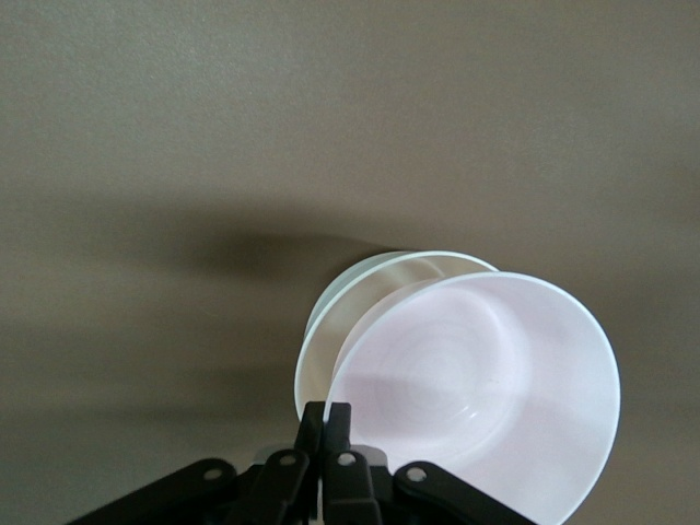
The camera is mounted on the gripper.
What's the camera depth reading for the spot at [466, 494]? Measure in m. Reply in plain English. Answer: The z-distance from the camera to the spot at [466, 494] is 0.101 m.
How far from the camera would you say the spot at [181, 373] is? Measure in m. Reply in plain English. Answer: The camera is separated from the spot at [181, 373] by 0.213 m.
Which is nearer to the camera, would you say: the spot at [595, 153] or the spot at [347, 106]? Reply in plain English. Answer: From the camera's viewpoint, the closer of the spot at [595, 153] and the spot at [347, 106] is the spot at [347, 106].
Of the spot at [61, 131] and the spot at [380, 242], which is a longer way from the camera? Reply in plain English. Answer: Given the spot at [61, 131] and the spot at [380, 242], the farther one from the lens is the spot at [380, 242].
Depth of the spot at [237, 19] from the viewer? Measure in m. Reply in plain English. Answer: The depth of the spot at [237, 19] is 0.175 m.
